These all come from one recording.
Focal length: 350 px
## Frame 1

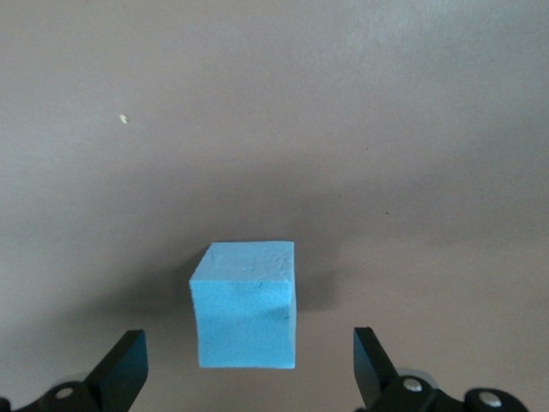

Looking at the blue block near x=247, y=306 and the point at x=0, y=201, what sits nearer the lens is the blue block near x=247, y=306.
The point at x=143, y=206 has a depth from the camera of 9.7 inches.
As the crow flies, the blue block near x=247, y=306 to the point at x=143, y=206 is 4.4 inches.
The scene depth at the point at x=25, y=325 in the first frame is 11.0 inches.
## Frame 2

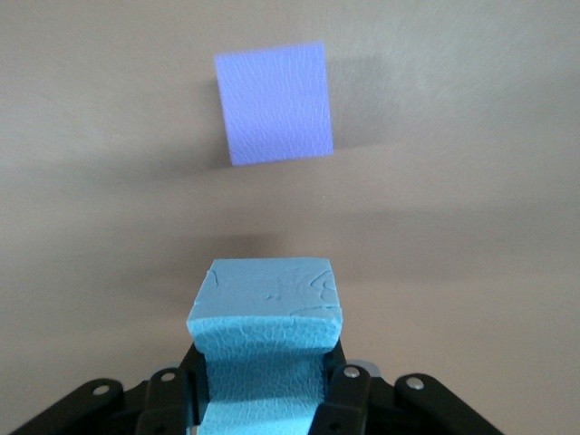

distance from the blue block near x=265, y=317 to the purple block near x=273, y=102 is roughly 4.4 inches
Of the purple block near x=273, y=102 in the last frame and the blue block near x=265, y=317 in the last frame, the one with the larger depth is the purple block.
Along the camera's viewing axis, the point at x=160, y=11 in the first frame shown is 8.4 inches out.
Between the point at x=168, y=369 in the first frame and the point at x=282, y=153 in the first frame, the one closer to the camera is the point at x=282, y=153 in the first frame.
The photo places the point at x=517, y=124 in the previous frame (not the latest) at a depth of 8.5 inches.
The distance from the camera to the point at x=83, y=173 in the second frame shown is 10.2 inches.
